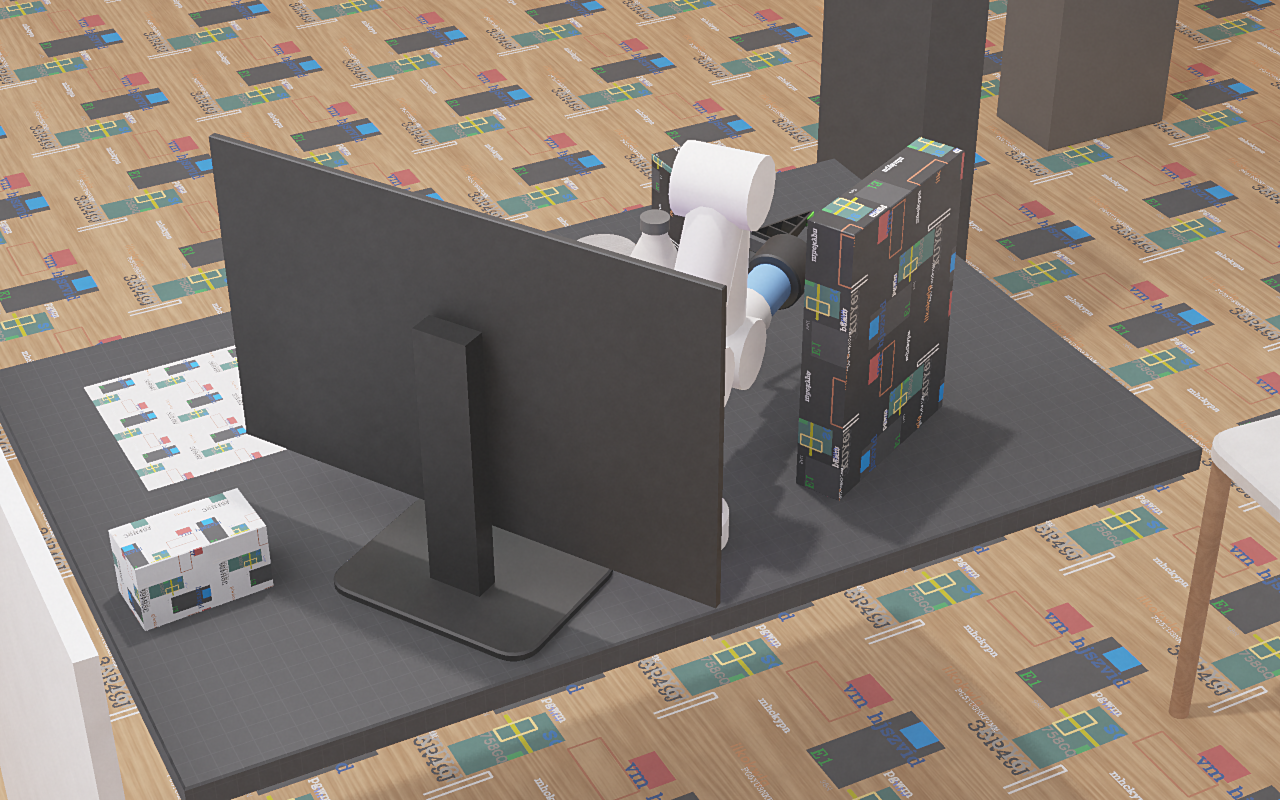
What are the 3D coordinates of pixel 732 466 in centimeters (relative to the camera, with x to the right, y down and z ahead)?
(9.2, 6.6, 216.2)

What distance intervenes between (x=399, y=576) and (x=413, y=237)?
34.5 cm

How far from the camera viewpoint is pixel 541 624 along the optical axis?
6.382ft

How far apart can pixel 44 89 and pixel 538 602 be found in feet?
10.171

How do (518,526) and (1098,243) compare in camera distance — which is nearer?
(518,526)

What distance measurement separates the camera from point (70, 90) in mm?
4698

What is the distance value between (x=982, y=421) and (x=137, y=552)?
85.5cm

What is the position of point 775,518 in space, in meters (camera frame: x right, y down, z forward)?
(0.130, 0.114, 2.091)

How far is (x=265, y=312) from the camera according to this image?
1982mm

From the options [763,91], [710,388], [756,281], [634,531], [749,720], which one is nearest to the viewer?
[710,388]

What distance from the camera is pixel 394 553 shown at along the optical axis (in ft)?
6.666

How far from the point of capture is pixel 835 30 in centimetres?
337.9

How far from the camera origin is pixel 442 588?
1988mm

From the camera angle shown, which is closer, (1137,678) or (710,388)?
(710,388)

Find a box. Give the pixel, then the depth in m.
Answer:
(191, 558), 1.942 m

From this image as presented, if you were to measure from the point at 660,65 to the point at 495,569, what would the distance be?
2.924 metres

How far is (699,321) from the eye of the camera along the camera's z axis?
171.4cm

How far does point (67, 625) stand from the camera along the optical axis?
169.6cm
